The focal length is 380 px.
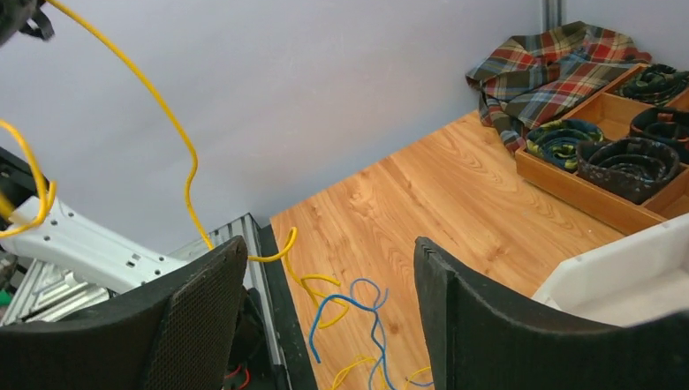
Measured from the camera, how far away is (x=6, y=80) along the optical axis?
54.5 centimetres

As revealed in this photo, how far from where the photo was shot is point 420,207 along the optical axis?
0.623 meters

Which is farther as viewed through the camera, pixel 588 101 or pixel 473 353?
pixel 588 101

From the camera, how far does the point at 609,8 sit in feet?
2.142

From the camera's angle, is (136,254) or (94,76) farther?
(94,76)

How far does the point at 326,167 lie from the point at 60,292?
2.129 feet

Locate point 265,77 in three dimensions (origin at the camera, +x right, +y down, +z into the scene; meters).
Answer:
(-0.137, -0.204, 0.657)

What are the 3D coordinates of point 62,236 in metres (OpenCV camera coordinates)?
(-0.301, 0.045, 0.402)

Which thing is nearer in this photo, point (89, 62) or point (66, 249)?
point (66, 249)

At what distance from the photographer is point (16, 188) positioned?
400 mm

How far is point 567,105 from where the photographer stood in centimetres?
59.8

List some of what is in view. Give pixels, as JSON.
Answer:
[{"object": "blue cable", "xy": [374, 306]}, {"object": "yellow cable", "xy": [192, 174]}]

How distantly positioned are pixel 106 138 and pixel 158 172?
9.8cm

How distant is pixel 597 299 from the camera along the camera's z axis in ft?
1.360

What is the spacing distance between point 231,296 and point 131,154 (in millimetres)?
636

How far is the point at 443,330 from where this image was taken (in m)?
0.102

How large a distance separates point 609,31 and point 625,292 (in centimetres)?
50.1

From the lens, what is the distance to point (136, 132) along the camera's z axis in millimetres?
639
